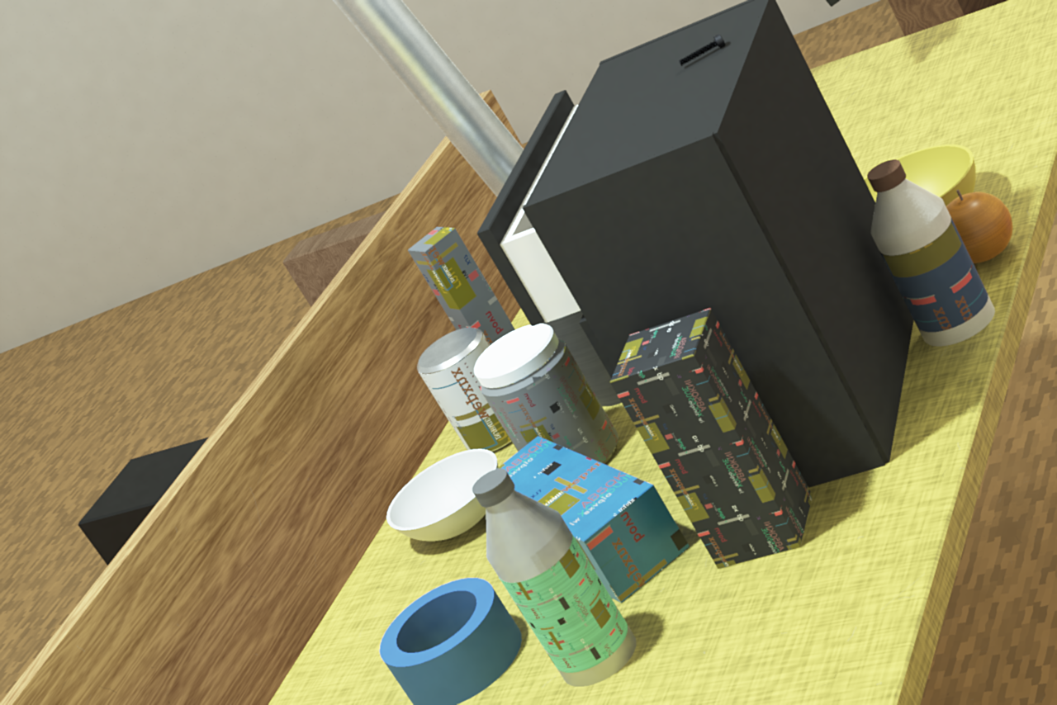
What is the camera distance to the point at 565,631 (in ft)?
4.92

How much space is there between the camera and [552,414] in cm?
178.2

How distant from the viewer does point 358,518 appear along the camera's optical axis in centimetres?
218.9

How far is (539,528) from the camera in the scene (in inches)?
58.12

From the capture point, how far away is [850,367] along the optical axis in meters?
1.56

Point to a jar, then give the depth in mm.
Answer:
(543, 394), 1774 mm

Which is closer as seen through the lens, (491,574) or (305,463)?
(491,574)

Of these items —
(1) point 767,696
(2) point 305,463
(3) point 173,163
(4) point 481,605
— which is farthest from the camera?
(3) point 173,163

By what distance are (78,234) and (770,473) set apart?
4.78 m

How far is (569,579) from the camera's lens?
4.879 feet

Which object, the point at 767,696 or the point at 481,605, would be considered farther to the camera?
the point at 481,605

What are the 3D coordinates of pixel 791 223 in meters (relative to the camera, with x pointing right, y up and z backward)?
(0.206, 0.101, -1.544)

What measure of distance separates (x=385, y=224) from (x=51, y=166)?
3786 millimetres

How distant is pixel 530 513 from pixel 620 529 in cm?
13.3

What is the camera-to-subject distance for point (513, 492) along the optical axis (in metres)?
1.48

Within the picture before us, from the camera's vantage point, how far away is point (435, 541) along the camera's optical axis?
6.100 ft

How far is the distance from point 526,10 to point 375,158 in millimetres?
666

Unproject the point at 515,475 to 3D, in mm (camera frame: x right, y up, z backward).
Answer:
(-11, -108, -1734)
